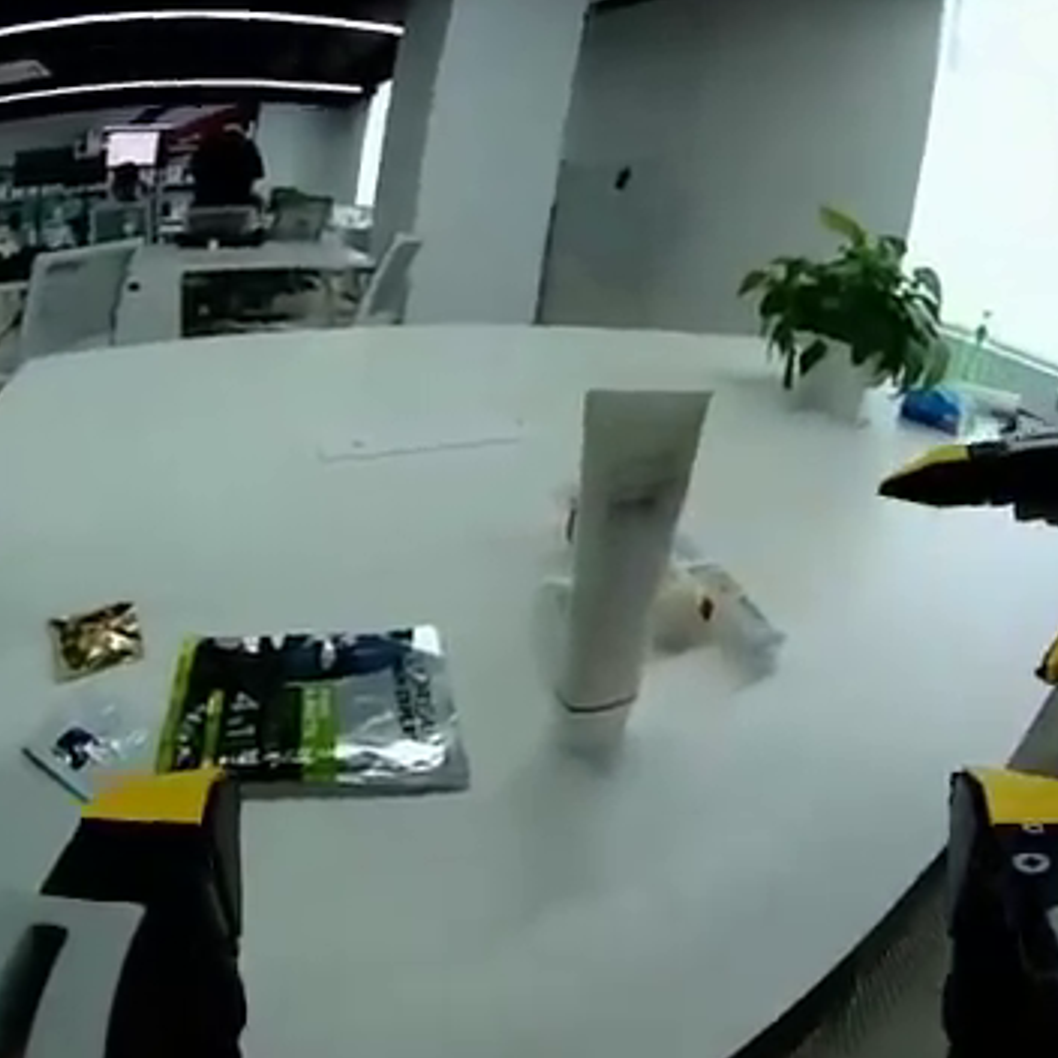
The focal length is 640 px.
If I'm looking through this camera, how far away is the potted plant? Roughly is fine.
The range from the camera to the potted plant is 99 centimetres.
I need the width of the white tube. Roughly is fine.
The real width of the white tube is roughly 4 centimetres.
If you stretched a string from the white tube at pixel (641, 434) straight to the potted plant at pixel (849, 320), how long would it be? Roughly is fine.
The white tube at pixel (641, 434) and the potted plant at pixel (849, 320) sit about 89 centimetres from each other.
